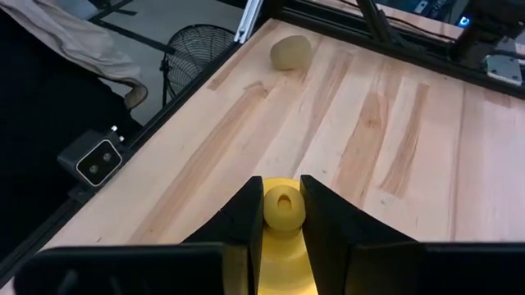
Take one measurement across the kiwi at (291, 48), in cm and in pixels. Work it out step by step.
Actual size ≈ 5.1 cm
Opposite edges: (290, 70), (292, 36)
Size in the image = √((292 − 290)² + (70 − 36)²) = 34 px
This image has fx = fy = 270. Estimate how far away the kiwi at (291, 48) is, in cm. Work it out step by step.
Distance from the camera = focal length × actual size ÷ size in the image = 270 × 5.1 ÷ 34 = 40.5 cm
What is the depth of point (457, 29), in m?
0.54
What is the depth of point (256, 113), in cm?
38.1
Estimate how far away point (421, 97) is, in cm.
42.2
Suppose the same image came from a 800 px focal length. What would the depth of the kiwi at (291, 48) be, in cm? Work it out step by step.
Distance from the camera = focal length × actual size ÷ size in the image = 800 × 5.1 ÷ 34 = 120.0 cm
